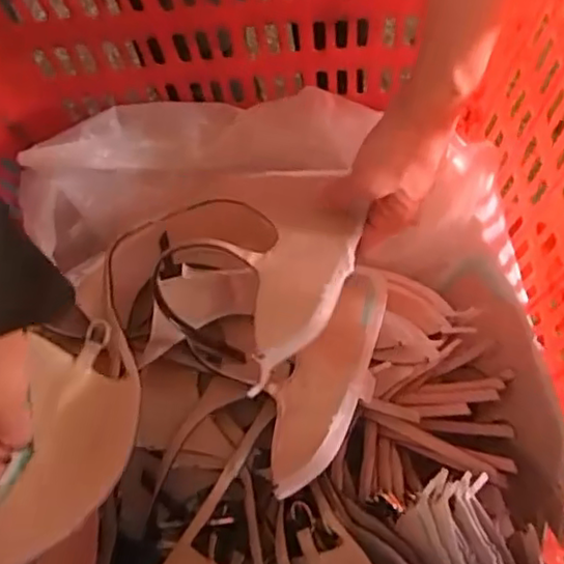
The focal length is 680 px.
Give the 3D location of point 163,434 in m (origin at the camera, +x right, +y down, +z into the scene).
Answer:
(-0.085, 0.110, 0.503)

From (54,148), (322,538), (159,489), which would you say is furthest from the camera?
(54,148)

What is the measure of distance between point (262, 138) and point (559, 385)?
0.306m

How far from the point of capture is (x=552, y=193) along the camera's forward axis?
0.440m

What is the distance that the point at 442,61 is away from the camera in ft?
1.251

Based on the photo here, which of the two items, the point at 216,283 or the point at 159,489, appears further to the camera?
the point at 216,283

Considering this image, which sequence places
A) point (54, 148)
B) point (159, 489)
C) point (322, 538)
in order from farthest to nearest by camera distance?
point (54, 148) → point (159, 489) → point (322, 538)

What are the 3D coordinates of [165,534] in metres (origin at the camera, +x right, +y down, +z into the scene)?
(-0.082, 0.179, 0.497)

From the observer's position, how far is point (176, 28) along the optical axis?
515 mm

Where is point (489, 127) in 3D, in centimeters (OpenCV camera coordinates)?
(17.4, -13.0, 55.7)

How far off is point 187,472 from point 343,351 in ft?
0.462

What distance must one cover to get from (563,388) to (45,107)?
45.6cm

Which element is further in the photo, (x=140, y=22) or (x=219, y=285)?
(x=219, y=285)

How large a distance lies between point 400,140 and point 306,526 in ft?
0.824

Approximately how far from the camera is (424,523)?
415mm

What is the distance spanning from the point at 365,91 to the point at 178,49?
0.526ft

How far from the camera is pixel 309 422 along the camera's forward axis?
1.530ft

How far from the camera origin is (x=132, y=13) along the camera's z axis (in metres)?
0.499

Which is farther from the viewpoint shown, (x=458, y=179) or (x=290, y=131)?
(x=290, y=131)

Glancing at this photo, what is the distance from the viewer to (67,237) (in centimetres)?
60.5

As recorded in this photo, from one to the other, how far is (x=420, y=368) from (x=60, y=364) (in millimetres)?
257

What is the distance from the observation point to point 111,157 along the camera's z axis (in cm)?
57.6

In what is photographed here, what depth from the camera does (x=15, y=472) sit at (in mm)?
408
